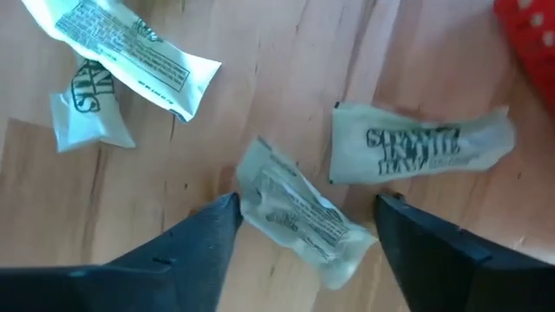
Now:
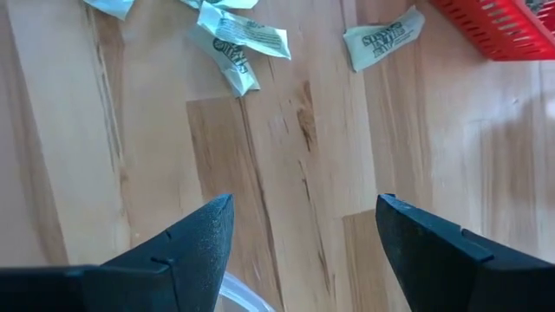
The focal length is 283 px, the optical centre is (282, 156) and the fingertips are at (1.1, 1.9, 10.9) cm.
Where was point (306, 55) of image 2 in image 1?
[250, 118]
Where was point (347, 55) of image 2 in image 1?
[328, 145]
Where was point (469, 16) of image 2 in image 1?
out of view
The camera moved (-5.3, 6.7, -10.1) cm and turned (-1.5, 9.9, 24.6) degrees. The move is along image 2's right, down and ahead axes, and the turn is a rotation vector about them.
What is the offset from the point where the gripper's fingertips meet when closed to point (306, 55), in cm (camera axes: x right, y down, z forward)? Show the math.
Match in image 1: (250, 118)
Lens distortion: small
Without the rotation = (250, 118) rotated by (1.5, -9.9, -24.6) degrees = (185, 137)
Shift in x = 185 − 306 = -121 px
Pixels from centre = 185 − 282 = -97 px
Depth = (focal length × move right − pixels from centre × move ahead) ÷ shift = (283 × (-5.3) − (-97) × (-10.1)) ÷ (-121) = (-1499.9 − 979.7) ÷ (-121) = -2479.6 ÷ (-121) = 20.5 cm
Right of the camera = (x − centre x) × depth ÷ focal length = (306 − 282) × 20.5 ÷ 283 = 1.7 cm
Down from the camera = (y − centre y) × depth ÷ focal length = (55 − 156) × 20.5 ÷ 283 = -7.3 cm
From the fingertips = (right, down, depth) − fingertips = (1.7, -7.3, 20.5) − (1.1, 1.9, 10.9) = (0.6, -9.2, 9.6) cm
Would closing now pinch that exact spot? no
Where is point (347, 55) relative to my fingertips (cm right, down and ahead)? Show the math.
Match in image 1: (328, 145)
Lens distortion: small
Without the rotation = (328, 145) rotated by (1.5, -9.9, -24.6) degrees = (270, 130)
Shift in x = 270 − 347 = -77 px
Pixels from centre = 270 − 282 = -12 px
Depth = (focal length × move right − pixels from centre × move ahead) ÷ shift = (283 × (-5.3) − (-12) × (-10.1)) ÷ (-77) = (-1499.9 − 121.2) ÷ (-77) = -1621.1 ÷ (-77) = 21.1 cm
Right of the camera = (x − centre x) × depth ÷ focal length = (347 − 282) × 21.1 ÷ 283 = 4.8 cm
Down from the camera = (y − centre y) × depth ÷ focal length = (55 − 156) × 21.1 ÷ 283 = -7.5 cm
From the fingertips = (right, down, depth) − fingertips = (4.8, -7.5, 21.1) − (1.1, 1.9, 10.9) = (3.7, -9.4, 10.2) cm
Would closing now pinch that exact spot? no
